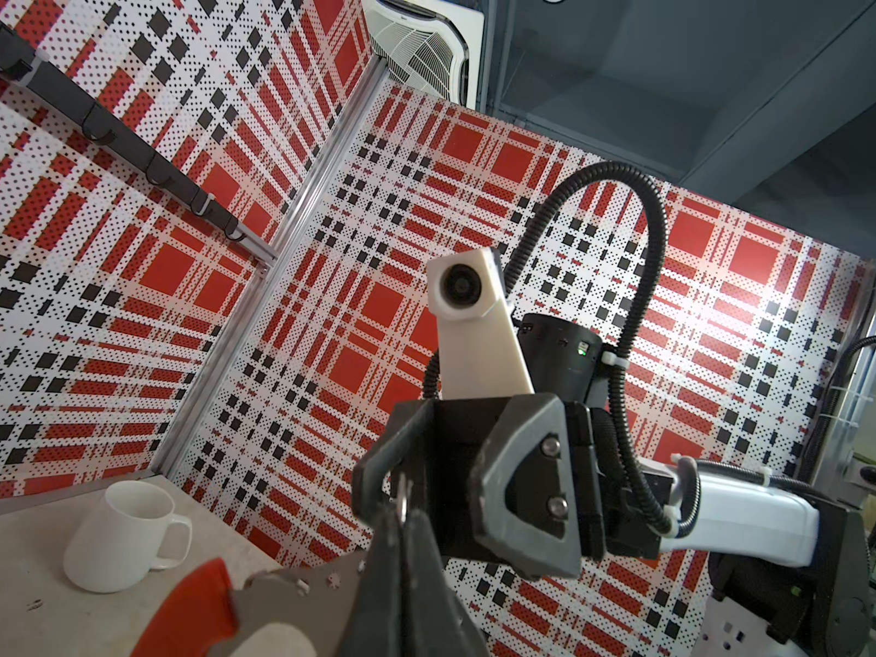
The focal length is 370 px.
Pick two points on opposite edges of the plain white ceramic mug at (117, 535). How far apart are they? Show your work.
Actual size ≈ 12.0 cm
Opposite edges: (88, 514), (163, 569)
Apparent size = √((163 − 88)² + (569 − 514)²) = 93 px
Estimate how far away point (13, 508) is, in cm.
47.7
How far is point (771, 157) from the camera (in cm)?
208.9
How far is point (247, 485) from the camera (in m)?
0.738
